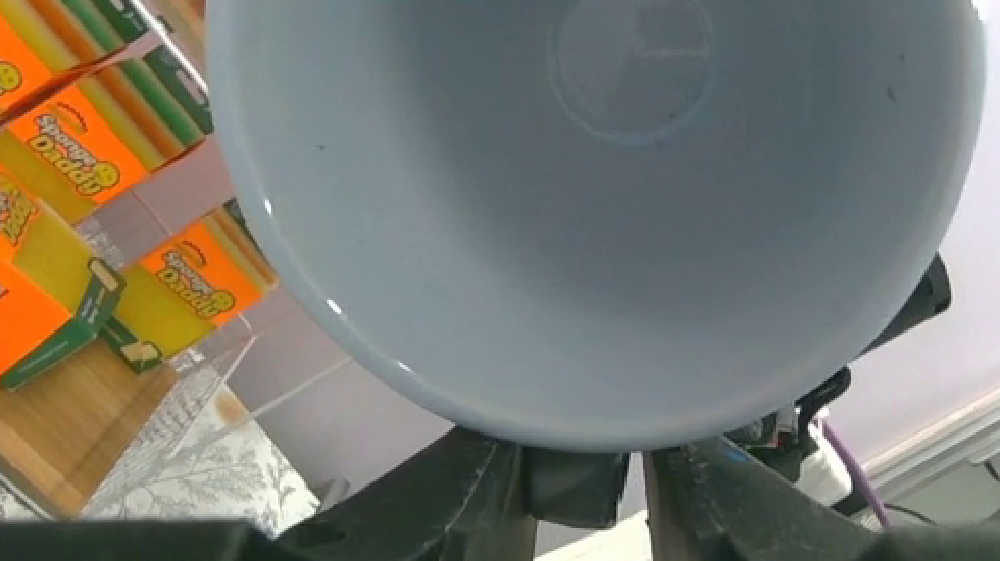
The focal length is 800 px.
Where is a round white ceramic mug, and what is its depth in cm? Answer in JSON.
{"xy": [598, 78], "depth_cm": 12.3}
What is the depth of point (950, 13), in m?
0.086
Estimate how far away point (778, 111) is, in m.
0.114
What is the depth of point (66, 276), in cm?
47.8
